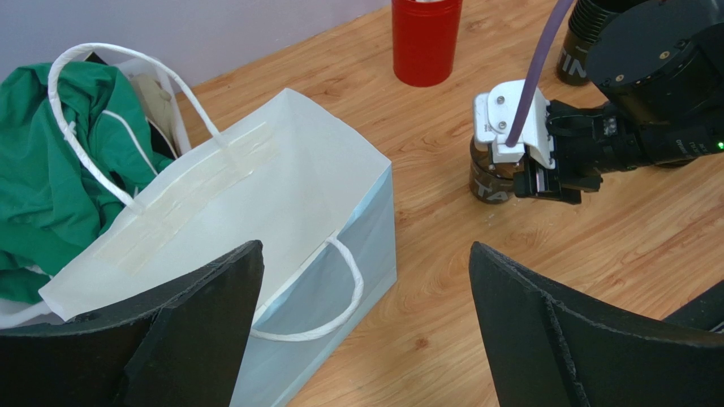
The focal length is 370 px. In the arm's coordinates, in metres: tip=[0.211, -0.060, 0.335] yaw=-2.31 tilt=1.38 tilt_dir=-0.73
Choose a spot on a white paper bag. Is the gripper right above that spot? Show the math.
White paper bag: pixel (280, 169)
Going straight down, the gripper lands at: (392, 357)
Offset right in the image ≈ -0.091 m
Offset up in the image ≈ 0.136 m
Image right, in the arm's axes = (cos(yaw), sin(yaw)) = (cos(-2.31), sin(-2.31)) = (-0.674, -0.739)
Image up, in the arm's axes = (-sin(yaw), cos(yaw)) = (0.739, -0.674)
Move = offset right × image right + offset up × image up = -0.091 × (-0.674, -0.739) + 0.136 × (0.739, -0.674) = (0.162, -0.024) m
Goal = tip + move = (0.211, -0.060) + (0.162, -0.024) = (0.373, -0.084) m
Distance to move = √(0.162² + (-0.024)²) = 0.164 m
Lined up (within 0.02 m)? 0.164 ≥ 0.02, so no
